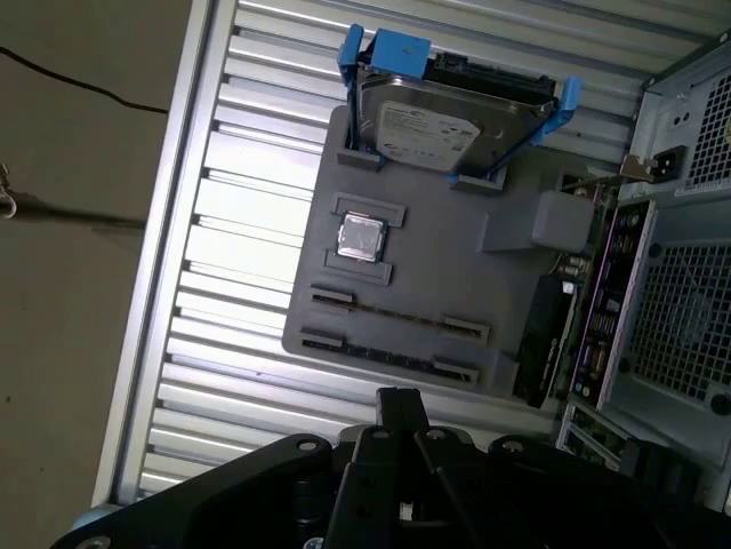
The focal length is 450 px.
If the small square silver processor chip located at x=361, y=233 had to go to where the grey parts tray located at x=435, y=311 is, what would the move be in the camera's left/right, up/down and forward/back directions? [cm]
6.1 cm to the right, 6.2 cm down and 1.4 cm forward
width of the small square silver processor chip located at x=361, y=233 less than 2.3 cm?
no
